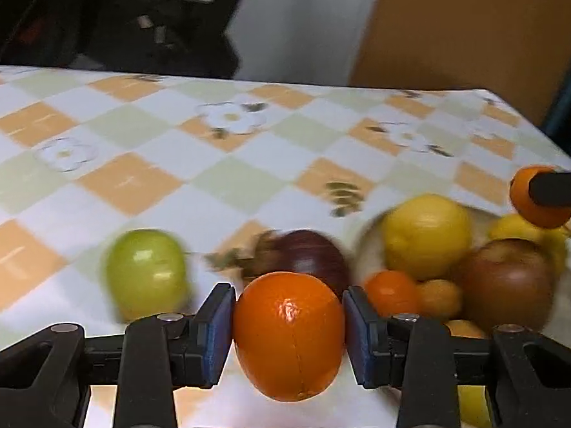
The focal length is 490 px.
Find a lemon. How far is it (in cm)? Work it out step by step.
Pixel: (428, 236)
Edge pixels: (422, 194), (432, 280)
Apparent span = √((432 - 422)² + (280 - 194)²) = 87 px
Actual span ≈ 5.4 cm
Distance from the camera = focal length × actual span / apparent span = 490 × 5.4 / 87 = 30.4 cm
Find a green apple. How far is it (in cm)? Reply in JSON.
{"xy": [148, 275], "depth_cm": 22.1}
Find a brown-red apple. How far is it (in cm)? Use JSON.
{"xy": [509, 285], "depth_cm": 24.6}
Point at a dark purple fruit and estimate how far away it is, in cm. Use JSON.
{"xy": [312, 256], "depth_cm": 23.1}
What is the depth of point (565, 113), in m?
0.670
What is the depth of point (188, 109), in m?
0.428
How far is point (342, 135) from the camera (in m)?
0.455
